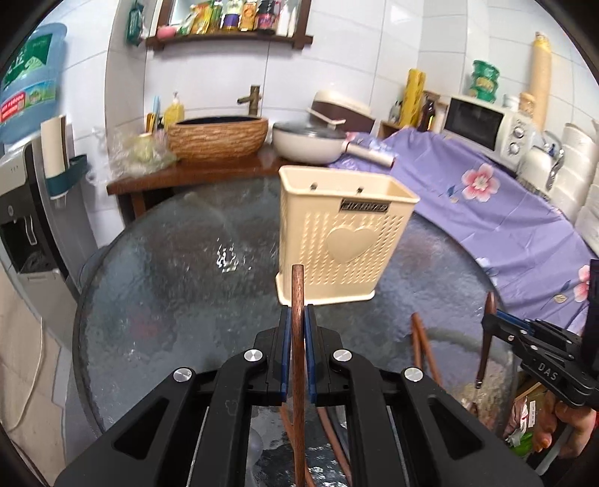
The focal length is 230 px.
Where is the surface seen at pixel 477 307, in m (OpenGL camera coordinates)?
(0.322, -0.100, -0.314)

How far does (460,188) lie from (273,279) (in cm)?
80.5

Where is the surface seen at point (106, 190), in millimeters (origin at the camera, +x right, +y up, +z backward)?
(-699, 221, -590)

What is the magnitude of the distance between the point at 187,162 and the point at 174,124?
158 millimetres

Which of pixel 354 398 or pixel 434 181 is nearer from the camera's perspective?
pixel 354 398

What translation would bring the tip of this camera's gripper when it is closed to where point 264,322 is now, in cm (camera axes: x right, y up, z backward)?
(-4.1, -5.0, -13.5)

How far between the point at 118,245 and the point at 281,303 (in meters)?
0.327

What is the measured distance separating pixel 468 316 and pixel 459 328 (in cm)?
4.2

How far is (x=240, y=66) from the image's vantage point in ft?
2.574

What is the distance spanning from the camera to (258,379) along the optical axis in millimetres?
64

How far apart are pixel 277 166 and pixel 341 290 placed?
1.863ft

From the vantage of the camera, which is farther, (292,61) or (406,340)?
(292,61)

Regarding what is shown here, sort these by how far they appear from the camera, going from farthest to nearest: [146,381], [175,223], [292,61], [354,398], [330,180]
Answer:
1. [292,61]
2. [175,223]
3. [330,180]
4. [146,381]
5. [354,398]

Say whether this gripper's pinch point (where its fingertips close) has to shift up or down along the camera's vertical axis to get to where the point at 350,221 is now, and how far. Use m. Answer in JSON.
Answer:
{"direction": "up", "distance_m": 0.064}

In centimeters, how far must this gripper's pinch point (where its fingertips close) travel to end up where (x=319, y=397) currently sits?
7.2

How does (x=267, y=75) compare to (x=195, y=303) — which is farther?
(x=267, y=75)

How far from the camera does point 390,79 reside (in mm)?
976

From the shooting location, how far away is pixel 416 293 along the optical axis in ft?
1.086

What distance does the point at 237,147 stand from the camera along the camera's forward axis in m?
0.679

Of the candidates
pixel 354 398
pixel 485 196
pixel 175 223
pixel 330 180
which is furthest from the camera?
pixel 485 196

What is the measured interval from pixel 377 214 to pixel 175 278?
0.925 ft

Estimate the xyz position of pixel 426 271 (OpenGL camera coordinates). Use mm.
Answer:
(236, -37, -379)

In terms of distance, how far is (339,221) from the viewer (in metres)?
0.217

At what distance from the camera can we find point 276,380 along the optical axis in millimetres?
64

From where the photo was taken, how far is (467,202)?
661 millimetres

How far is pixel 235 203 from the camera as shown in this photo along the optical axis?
0.498 meters

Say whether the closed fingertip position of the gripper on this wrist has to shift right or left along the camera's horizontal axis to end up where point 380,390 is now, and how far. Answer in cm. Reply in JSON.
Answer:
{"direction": "right", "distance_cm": 2.3}
